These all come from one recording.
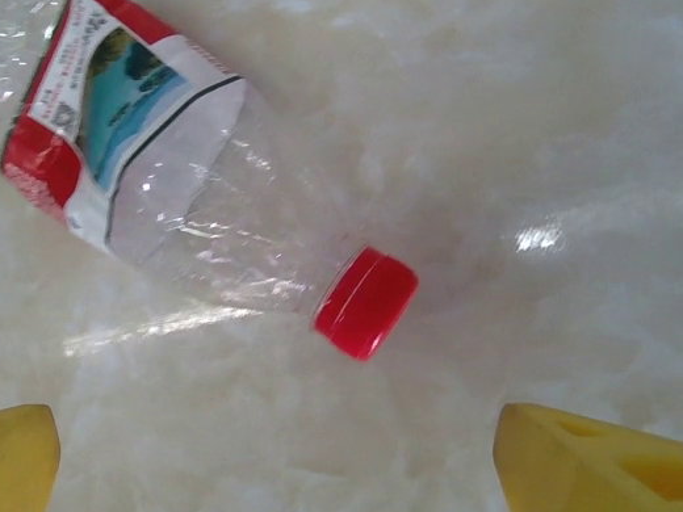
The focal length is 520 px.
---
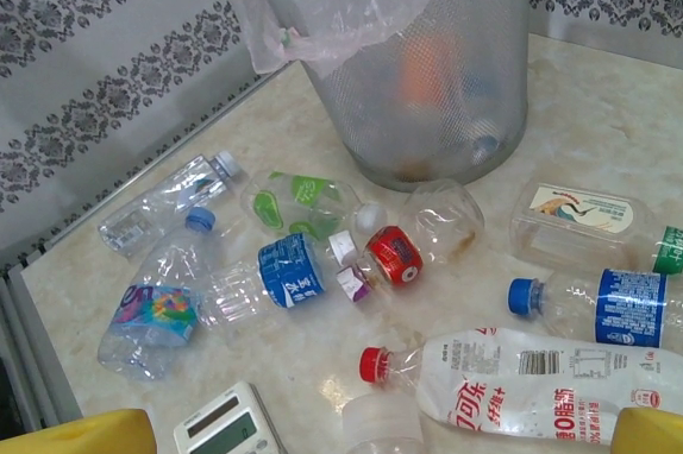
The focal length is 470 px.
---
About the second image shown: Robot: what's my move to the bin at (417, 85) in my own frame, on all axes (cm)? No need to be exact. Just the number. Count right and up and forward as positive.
+3, +3, +35

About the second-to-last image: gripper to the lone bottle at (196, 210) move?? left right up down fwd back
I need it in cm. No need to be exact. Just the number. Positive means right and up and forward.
-3, +0, +10

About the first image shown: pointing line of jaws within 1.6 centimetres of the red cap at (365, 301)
no

